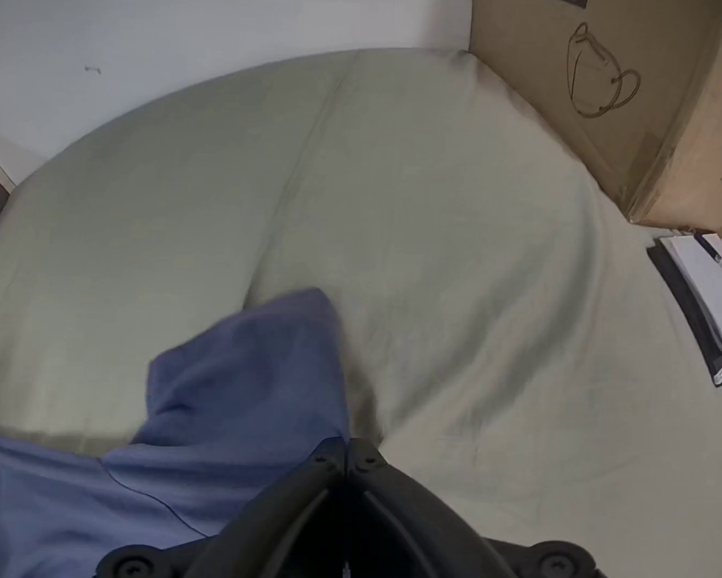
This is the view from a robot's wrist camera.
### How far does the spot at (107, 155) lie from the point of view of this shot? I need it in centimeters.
~43.0 cm

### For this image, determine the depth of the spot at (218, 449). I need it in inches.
~6.1 in

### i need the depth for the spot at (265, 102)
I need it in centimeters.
~42.5 cm

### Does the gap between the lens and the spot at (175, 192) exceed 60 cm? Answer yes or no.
No

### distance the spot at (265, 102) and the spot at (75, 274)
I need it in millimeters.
~375 mm

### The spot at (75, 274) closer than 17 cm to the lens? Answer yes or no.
No

